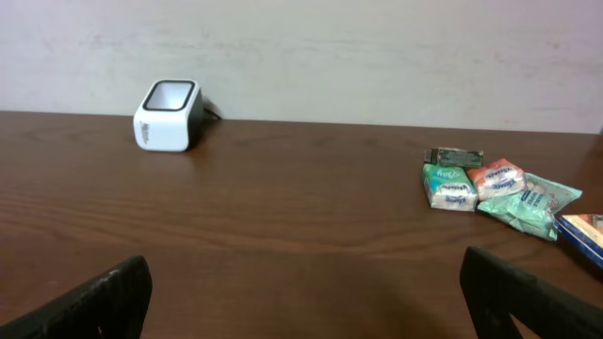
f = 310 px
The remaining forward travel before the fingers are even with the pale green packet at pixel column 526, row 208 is 22.7 centimetres.
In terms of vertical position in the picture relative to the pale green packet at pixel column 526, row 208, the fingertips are further down.
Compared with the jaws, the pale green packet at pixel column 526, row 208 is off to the right.
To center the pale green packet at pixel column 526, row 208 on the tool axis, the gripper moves 26.0 centimetres right and 11.5 centimetres down.
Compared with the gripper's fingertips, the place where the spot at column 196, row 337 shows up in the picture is lower.
